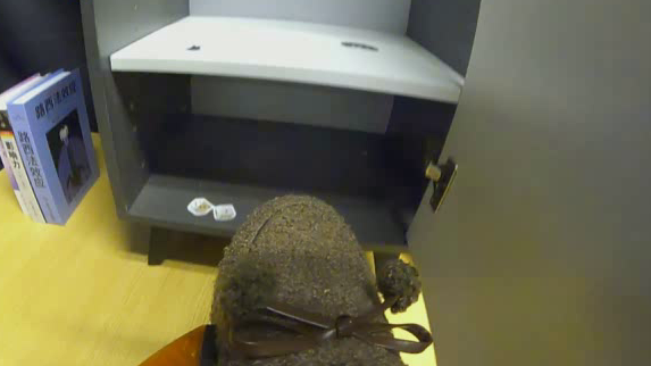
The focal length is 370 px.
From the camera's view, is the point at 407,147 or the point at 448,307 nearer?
the point at 448,307

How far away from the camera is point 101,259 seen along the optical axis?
450 mm

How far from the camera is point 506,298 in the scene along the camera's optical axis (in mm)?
222

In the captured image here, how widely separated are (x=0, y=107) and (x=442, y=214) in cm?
55.0

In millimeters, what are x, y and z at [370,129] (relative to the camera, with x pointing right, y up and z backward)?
(83, 107, -648)

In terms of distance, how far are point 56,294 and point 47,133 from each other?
0.866 feet

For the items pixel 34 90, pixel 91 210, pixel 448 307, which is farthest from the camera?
pixel 91 210

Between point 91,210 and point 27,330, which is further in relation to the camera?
point 91,210

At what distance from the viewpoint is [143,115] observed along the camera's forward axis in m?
0.390

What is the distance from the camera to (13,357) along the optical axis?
0.278 m

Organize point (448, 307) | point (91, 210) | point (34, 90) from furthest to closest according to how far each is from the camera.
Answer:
point (91, 210) → point (34, 90) → point (448, 307)

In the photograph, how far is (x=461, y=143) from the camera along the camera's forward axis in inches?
12.51

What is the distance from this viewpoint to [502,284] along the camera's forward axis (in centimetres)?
23.0

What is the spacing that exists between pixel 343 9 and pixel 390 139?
0.248 metres

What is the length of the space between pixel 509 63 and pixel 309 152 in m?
0.363

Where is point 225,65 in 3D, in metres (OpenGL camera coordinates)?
(-0.084, 0.119, -0.303)

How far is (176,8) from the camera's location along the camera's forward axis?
1.393 feet

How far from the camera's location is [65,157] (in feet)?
1.531

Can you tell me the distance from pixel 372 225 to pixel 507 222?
0.707 ft

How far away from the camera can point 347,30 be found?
0.508 m

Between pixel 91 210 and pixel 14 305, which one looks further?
pixel 91 210

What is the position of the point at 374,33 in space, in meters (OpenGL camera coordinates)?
(0.084, 0.250, -0.513)

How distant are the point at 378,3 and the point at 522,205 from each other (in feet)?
1.426
